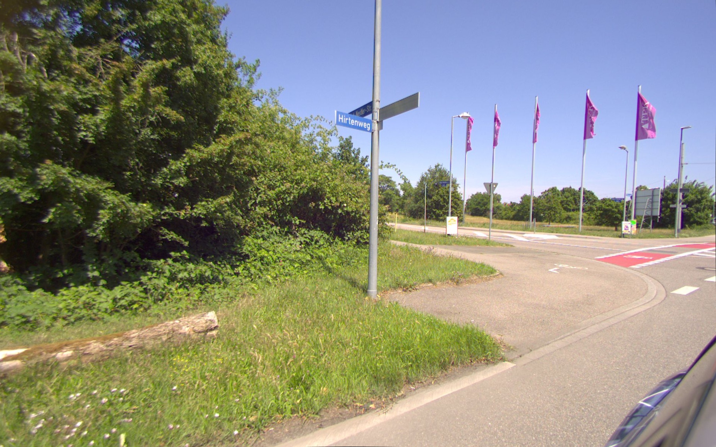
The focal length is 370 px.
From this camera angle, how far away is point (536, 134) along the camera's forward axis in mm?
34245

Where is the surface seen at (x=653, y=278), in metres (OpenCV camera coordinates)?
(7.66, 1.45, 9.44)

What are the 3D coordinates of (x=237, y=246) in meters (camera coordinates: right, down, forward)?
(-2.74, 0.63, 8.81)

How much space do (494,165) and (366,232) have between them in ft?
95.6

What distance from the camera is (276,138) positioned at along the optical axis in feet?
43.4

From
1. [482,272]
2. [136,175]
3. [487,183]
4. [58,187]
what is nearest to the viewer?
[58,187]

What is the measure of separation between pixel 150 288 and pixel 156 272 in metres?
0.29

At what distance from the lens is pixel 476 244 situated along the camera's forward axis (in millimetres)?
17228

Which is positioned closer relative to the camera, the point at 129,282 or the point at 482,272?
the point at 129,282

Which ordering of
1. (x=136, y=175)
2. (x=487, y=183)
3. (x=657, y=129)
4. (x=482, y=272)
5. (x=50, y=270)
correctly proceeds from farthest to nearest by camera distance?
(x=657, y=129), (x=487, y=183), (x=482, y=272), (x=136, y=175), (x=50, y=270)

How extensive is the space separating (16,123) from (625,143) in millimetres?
33961

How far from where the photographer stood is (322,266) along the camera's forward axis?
8.73 meters

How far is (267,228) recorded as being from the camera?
10335mm

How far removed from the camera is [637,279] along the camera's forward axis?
29.5 feet

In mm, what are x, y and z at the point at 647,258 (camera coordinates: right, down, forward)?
(10976, 1418, 13803)

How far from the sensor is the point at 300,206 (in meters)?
11.6

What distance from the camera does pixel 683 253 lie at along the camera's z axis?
1559 centimetres

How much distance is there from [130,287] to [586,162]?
117 ft

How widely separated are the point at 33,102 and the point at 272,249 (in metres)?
5.53

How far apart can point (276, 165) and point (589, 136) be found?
3102 centimetres

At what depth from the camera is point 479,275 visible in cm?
809

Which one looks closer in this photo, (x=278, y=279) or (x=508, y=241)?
(x=278, y=279)
